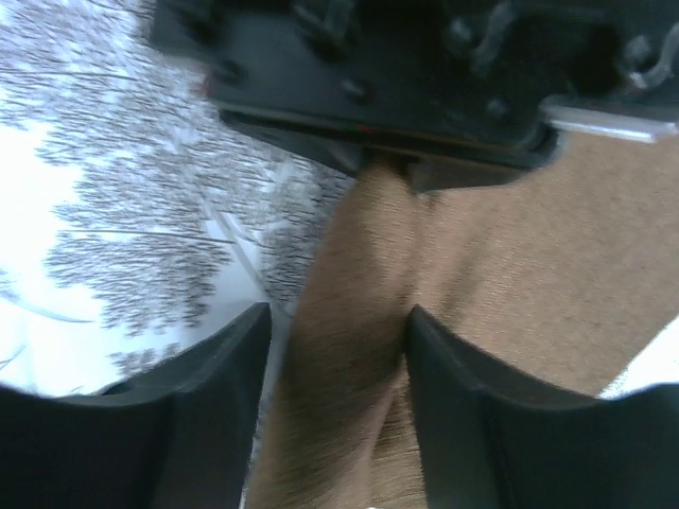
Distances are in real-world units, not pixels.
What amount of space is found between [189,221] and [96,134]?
0.04 meters

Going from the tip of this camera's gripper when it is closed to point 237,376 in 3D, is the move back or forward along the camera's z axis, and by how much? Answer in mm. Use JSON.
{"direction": "back", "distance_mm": 55}

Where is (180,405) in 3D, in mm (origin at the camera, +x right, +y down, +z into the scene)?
(-24, 22, 63)

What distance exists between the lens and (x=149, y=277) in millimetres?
145

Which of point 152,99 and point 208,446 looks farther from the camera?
point 152,99

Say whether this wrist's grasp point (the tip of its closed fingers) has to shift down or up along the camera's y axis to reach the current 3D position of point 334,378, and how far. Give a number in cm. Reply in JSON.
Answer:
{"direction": "down", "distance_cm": 2.0}

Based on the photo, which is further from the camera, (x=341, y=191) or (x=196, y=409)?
(x=341, y=191)

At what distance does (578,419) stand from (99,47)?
0.521 feet

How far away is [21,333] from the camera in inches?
5.41

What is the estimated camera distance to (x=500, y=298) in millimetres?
179

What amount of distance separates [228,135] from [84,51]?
5.0cm

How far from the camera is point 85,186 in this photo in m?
0.14

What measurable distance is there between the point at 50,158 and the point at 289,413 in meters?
0.11

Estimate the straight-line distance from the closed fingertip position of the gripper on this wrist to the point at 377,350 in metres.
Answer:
0.02

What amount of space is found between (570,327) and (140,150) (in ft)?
0.63

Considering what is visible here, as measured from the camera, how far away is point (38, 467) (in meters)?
0.04

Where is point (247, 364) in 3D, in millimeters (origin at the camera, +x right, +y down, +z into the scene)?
(-23, 26, 104)

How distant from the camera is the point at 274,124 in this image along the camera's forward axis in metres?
0.07

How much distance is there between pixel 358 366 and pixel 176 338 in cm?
6.6

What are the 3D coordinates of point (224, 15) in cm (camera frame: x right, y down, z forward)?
(-1.8, -3.7, 6.3)

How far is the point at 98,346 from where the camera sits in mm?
144

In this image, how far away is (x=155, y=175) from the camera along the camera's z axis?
0.461 ft

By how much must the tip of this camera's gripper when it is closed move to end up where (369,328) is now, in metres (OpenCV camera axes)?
(0.011, 0.004, -0.011)

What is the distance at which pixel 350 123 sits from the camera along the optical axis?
0.06 meters

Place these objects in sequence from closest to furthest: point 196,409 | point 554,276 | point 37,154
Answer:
1. point 196,409
2. point 37,154
3. point 554,276

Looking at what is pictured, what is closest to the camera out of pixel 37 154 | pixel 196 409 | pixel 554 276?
pixel 196 409

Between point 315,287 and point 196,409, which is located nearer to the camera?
point 196,409
